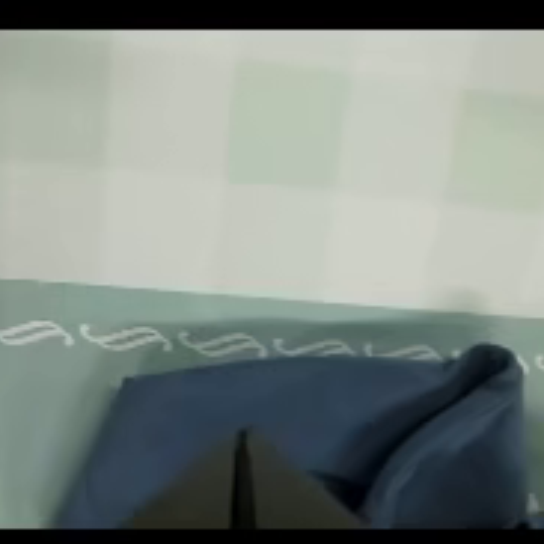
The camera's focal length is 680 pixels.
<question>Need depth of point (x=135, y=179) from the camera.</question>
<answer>24.5 centimetres.</answer>
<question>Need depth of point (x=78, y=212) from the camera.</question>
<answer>24.3 centimetres.</answer>
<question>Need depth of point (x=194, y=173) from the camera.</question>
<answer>24.9 centimetres.</answer>
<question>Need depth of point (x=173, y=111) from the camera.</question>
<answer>24.2 centimetres.</answer>
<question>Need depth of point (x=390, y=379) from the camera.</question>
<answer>26.4 centimetres.</answer>
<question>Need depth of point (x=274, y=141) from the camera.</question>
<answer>25.1 centimetres.</answer>
